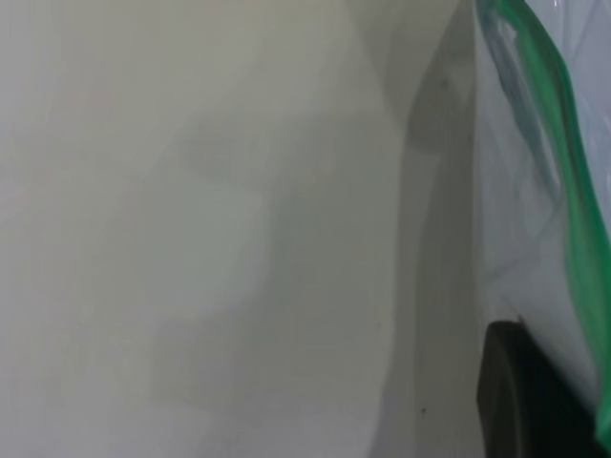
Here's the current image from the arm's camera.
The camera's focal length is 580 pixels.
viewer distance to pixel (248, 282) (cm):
22.1
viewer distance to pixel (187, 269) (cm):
22.3
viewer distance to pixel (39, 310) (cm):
21.3
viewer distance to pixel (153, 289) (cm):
21.9
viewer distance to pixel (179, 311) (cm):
21.5
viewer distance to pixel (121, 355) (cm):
20.8
